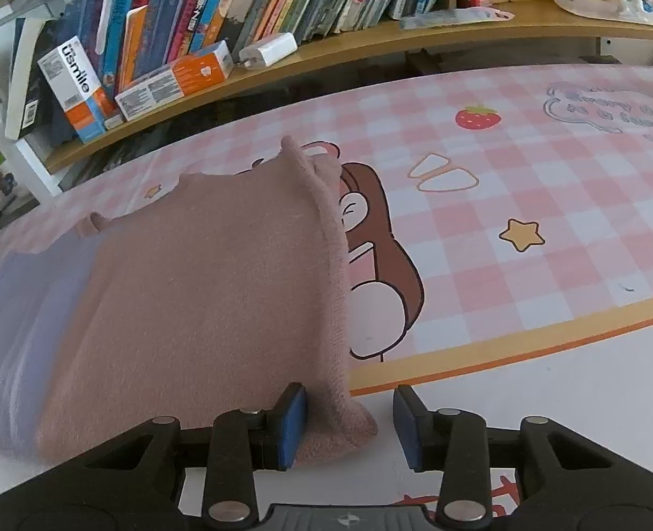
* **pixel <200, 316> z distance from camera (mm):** 184
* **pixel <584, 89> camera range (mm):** 301
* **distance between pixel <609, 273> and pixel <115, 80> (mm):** 587
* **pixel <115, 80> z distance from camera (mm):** 459
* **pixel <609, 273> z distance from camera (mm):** 172
